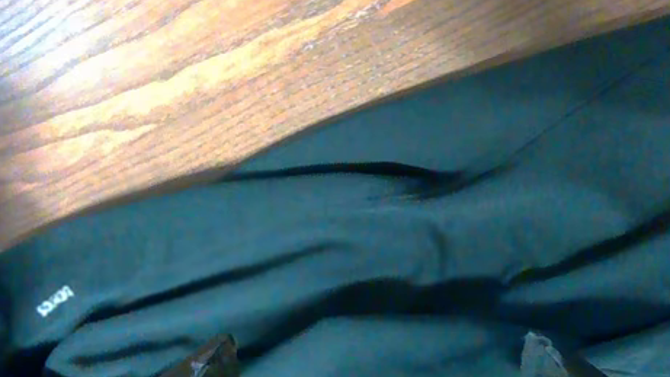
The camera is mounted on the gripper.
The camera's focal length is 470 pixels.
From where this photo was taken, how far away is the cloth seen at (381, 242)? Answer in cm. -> 21.8 centimeters
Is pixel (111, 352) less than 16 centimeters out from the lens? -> no
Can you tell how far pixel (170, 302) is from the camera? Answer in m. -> 0.277 meters
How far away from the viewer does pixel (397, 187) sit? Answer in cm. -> 21.3 centimeters
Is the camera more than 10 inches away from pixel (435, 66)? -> no
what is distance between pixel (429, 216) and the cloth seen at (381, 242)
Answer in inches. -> 1.0 inches
